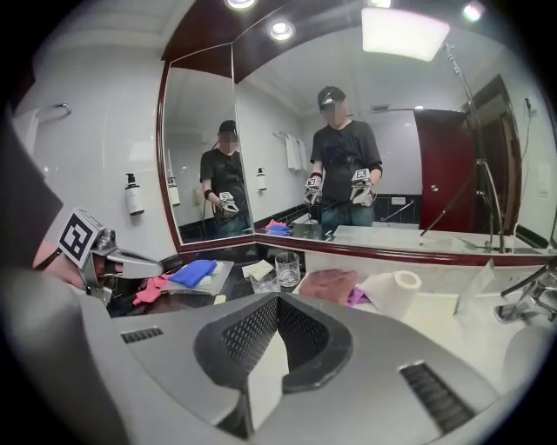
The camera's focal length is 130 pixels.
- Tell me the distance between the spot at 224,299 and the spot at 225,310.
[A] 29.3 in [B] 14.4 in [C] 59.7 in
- B
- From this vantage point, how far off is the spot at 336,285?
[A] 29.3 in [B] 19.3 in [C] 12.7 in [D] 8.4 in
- C
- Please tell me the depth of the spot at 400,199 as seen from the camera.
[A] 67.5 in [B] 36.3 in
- A
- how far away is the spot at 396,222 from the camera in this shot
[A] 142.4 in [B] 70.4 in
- B
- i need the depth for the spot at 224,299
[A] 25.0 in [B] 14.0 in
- B
